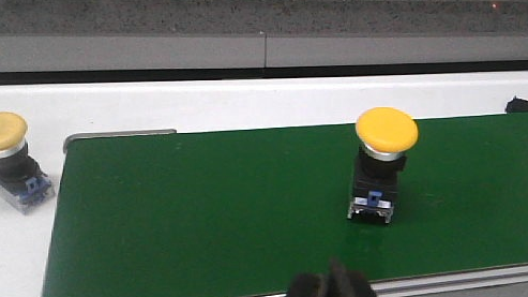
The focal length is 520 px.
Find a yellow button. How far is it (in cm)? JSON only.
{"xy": [385, 129], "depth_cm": 31.5}
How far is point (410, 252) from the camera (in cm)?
34.5
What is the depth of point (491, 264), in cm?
34.5
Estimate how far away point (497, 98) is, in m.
0.59
